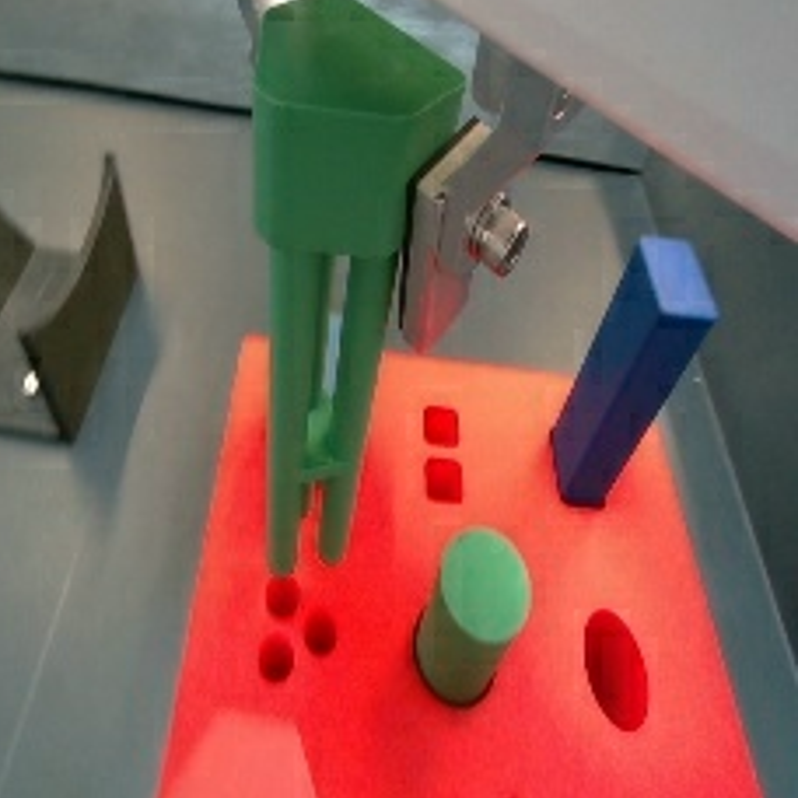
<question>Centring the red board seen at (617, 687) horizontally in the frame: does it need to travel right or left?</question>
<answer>left</answer>
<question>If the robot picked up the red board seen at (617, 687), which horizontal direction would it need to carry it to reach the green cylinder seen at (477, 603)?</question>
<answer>left</answer>
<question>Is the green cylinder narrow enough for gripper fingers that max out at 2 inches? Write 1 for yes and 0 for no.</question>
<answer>1</answer>
